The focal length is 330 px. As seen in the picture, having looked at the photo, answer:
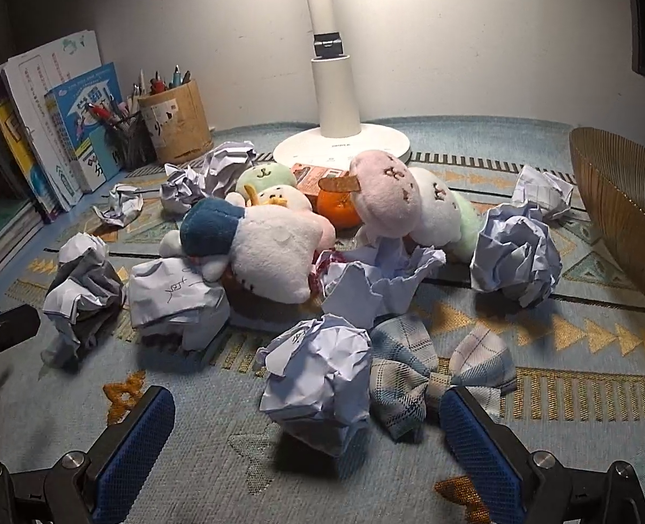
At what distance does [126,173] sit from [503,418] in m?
0.614

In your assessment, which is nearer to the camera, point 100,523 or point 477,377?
point 100,523

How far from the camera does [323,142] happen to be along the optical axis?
37.9 cm

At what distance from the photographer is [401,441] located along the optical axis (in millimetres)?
131

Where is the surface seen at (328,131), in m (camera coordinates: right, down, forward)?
(0.009, -0.161, 0.384)

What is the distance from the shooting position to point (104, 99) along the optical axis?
449 millimetres

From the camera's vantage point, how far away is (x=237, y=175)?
0.303 meters

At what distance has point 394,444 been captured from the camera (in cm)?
13.1

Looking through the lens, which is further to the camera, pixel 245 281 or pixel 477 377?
pixel 245 281

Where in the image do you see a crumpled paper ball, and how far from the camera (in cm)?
(316, 377), 11.5 cm

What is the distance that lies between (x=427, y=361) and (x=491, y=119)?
377 millimetres

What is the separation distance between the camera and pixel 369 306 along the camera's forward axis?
0.156m

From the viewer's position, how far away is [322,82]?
0.344m

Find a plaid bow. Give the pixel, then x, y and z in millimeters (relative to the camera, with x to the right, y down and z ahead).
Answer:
[417, 371], at (44, 49, 141)

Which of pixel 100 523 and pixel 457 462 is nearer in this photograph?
pixel 100 523

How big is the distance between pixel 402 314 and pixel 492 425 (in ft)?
0.315

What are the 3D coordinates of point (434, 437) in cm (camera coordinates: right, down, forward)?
(5.3, 7.9, 13.0)

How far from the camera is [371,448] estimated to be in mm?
131

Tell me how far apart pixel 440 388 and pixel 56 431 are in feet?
0.768
